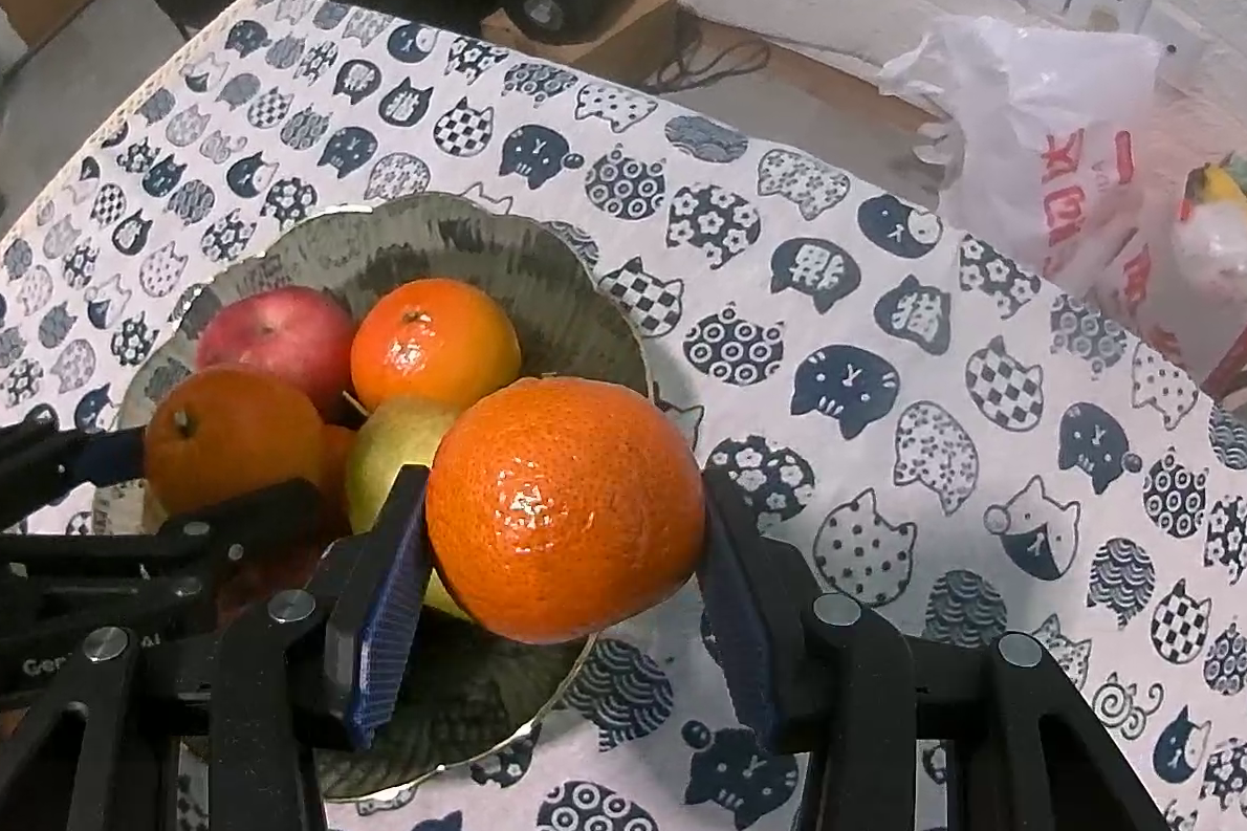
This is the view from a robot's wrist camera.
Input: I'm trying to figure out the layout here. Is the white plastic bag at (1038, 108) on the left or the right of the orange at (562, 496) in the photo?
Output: right
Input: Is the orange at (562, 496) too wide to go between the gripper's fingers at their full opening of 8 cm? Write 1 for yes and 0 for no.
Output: 0
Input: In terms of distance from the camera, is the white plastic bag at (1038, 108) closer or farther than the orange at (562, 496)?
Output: farther
